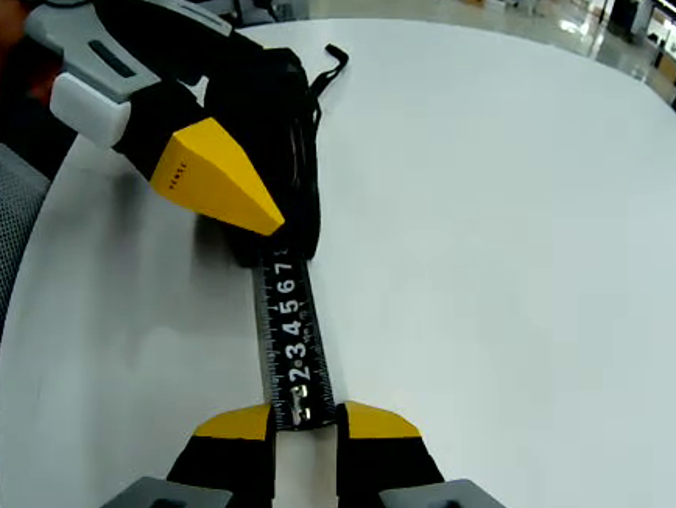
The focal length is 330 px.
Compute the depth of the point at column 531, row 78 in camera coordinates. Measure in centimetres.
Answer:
29.7
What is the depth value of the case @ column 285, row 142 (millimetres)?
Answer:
136
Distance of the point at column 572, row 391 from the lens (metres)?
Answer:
0.129
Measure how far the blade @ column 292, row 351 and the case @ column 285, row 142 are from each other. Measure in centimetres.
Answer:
8.7
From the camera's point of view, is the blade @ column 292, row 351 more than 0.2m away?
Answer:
no
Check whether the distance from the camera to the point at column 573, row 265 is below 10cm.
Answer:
no
